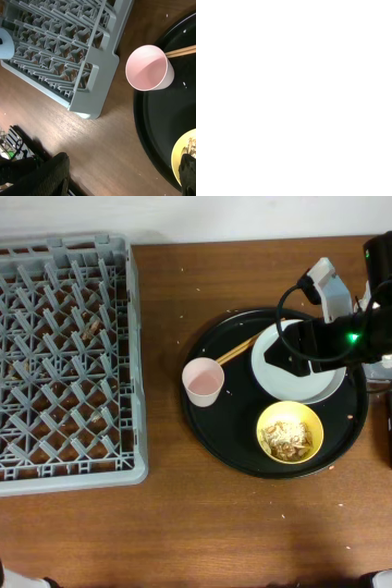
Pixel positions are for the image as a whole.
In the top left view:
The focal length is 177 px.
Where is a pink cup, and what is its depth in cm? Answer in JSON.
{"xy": [149, 67], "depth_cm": 32.7}
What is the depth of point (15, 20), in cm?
61.9
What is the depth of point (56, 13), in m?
0.474
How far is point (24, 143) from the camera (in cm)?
56.5
